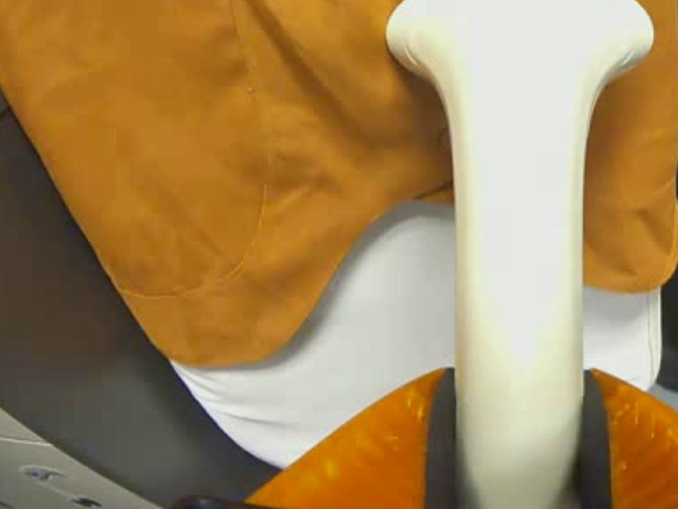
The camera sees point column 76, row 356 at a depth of 33.3 cm.
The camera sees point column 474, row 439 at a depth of 11.9 cm.
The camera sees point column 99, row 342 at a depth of 35.2 cm.
